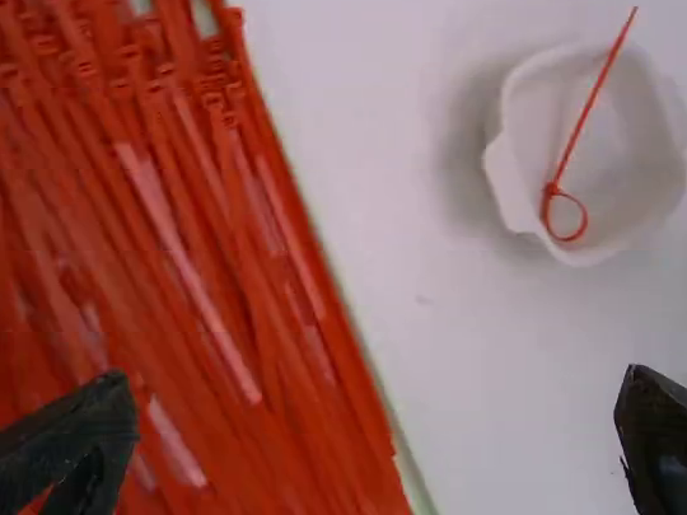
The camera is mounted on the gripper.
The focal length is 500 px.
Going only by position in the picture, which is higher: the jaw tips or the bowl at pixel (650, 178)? The bowl at pixel (650, 178) is higher in the picture.
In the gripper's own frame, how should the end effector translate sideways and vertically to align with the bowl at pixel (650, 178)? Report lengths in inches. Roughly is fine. It's 9 inches to the right and 3 inches down.
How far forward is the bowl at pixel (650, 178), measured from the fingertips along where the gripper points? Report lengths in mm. About 310 millimeters, forward only.
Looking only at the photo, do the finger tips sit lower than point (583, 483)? No.
